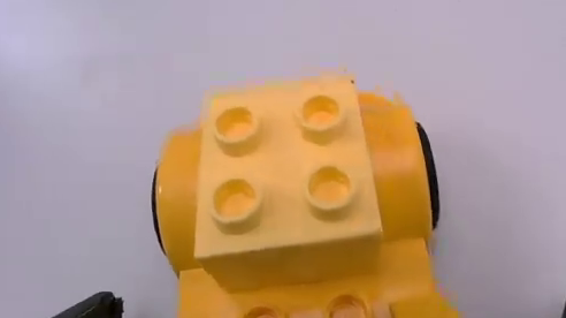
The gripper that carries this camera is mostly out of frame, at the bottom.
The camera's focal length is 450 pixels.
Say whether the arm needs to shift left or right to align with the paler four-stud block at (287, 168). Left
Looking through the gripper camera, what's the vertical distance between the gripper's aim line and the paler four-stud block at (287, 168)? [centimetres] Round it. 3 cm up
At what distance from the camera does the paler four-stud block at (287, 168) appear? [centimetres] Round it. 8 cm
